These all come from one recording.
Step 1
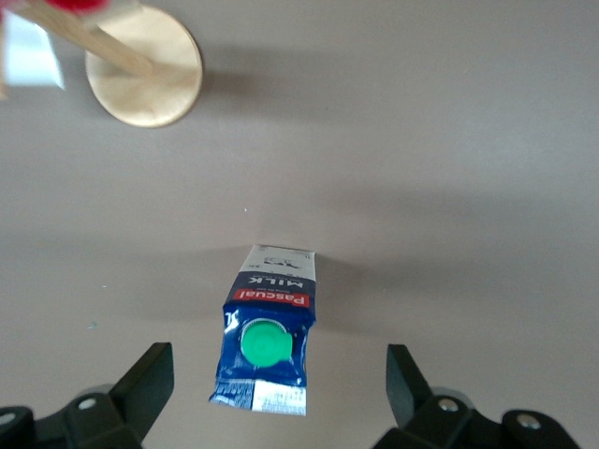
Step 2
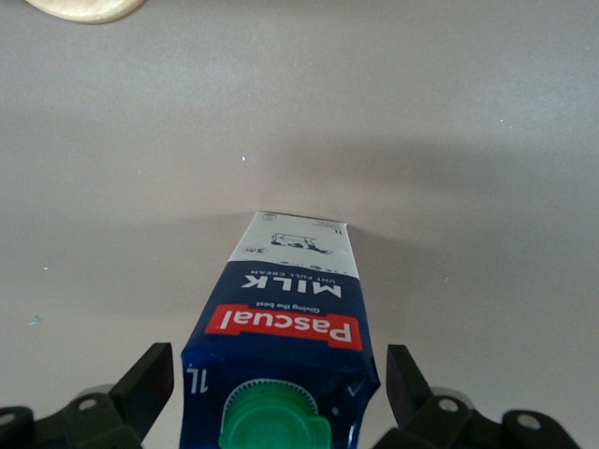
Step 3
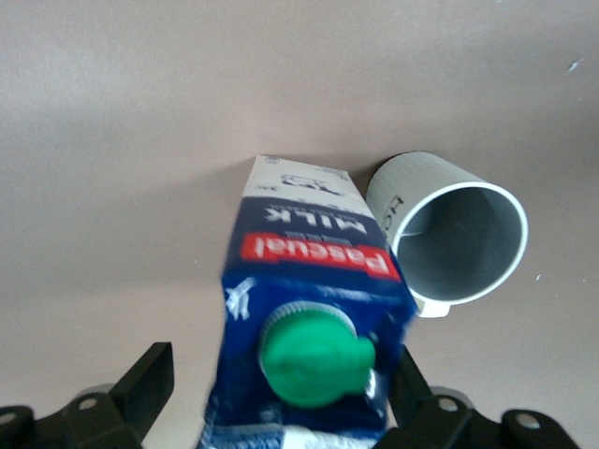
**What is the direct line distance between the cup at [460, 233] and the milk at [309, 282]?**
The 3D distance between the cup at [460, 233] and the milk at [309, 282] comes to 209mm.

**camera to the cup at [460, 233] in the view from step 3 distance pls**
The estimated depth of the cup at [460, 233] in the view from step 3 from the camera is 286mm.

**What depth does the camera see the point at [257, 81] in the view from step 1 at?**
The camera sees the point at [257, 81] in the view from step 1 at a depth of 410mm.

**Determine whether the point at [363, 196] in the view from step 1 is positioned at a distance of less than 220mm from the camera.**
Nope

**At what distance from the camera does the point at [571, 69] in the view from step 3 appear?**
By my estimate, the point at [571, 69] in the view from step 3 is 270mm from the camera.

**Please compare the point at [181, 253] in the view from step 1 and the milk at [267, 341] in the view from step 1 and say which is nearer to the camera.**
Of the milk at [267, 341] in the view from step 1 and the point at [181, 253] in the view from step 1, the one nearer the lens is the milk at [267, 341] in the view from step 1.

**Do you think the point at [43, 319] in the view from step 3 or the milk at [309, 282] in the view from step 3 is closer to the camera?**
Comparing the point at [43, 319] in the view from step 3 with the milk at [309, 282] in the view from step 3, the nearer to the camera is the milk at [309, 282] in the view from step 3.

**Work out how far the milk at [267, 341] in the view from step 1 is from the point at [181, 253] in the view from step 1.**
The 3D distance between the milk at [267, 341] in the view from step 1 and the point at [181, 253] in the view from step 1 comes to 236mm.

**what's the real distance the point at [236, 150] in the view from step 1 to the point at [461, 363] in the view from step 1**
The vector from the point at [236, 150] in the view from step 1 to the point at [461, 363] in the view from step 1 has a length of 401mm.

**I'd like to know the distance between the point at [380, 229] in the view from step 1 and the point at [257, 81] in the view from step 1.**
The 3D distance between the point at [380, 229] in the view from step 1 and the point at [257, 81] in the view from step 1 comes to 225mm.

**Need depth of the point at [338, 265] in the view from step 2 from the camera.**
Along the camera's viewing axis, the point at [338, 265] in the view from step 2 is 211mm out.

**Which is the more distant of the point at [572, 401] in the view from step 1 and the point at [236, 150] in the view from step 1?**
Checking the point at [572, 401] in the view from step 1 against the point at [236, 150] in the view from step 1, the farther from the camera turns out to be the point at [572, 401] in the view from step 1.

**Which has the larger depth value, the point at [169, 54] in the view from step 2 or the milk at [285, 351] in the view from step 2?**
Between the milk at [285, 351] in the view from step 2 and the point at [169, 54] in the view from step 2, the one that lies farther from the camera is the point at [169, 54] in the view from step 2.

